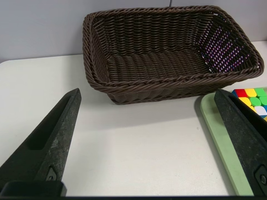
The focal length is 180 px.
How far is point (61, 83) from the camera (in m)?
0.388
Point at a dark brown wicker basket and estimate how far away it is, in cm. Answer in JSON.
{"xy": [166, 52], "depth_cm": 43.7}
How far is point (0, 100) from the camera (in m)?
0.362
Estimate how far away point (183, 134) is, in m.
0.328
